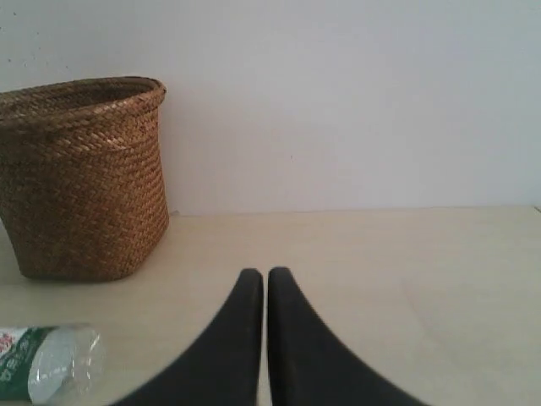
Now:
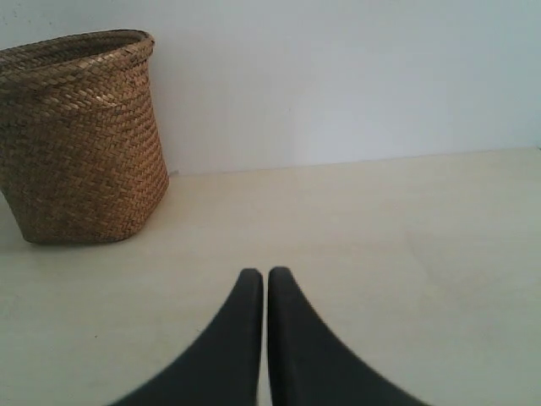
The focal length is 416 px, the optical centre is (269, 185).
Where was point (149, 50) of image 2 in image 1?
[160, 98]
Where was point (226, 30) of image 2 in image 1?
[234, 81]
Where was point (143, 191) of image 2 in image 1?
[144, 231]
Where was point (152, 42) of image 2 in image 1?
[164, 91]
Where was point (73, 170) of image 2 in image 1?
[77, 208]
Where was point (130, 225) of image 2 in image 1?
[128, 264]
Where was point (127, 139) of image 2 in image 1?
[132, 181]
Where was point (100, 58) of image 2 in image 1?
[114, 105]
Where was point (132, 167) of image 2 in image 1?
[135, 207]
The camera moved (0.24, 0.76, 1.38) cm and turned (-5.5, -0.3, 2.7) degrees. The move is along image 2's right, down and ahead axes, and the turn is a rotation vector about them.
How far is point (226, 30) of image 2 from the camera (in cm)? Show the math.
Same point in image 1: (234, 81)
Lens distortion: small
Corrected for the turn = (234, 81) rotated by (5.5, 0.3, -2.7) degrees = (229, 39)
Disparity in y = 39 − 30 = 9 px, too small to triangulate
Estimated depth ≈ 57.0 cm
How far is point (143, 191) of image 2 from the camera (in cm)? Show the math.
Same point in image 1: (144, 231)
Lens distortion: small
Corrected for the turn = (144, 231) rotated by (5.5, 0.3, -2.7) degrees = (149, 197)
Disparity in x = 149 − 143 = 6 px, too small to triangulate
Estimated depth ≈ 52.6 cm
